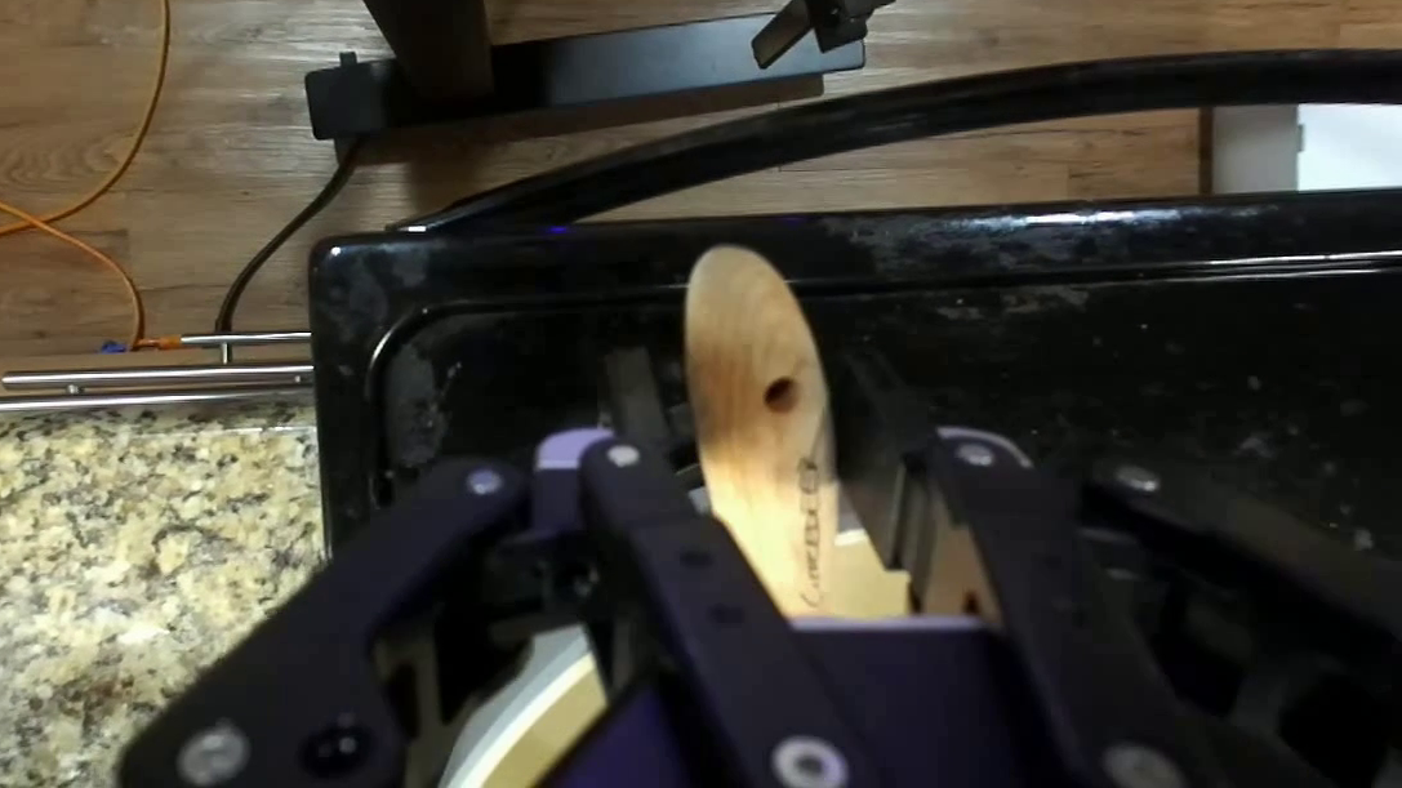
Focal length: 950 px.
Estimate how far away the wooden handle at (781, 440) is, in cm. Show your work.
True size: about 2.3 cm
Edges: (703, 471), (831, 421)
Size in pixels = sqrt((831 - 703)^2 + (471 - 421)^2) = 137 px
Depth = focal length * true size / size in pixels = 950 * 2.3 / 137 = 15.9 cm
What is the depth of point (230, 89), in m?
1.162
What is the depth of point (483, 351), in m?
0.304
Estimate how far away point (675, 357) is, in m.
0.310
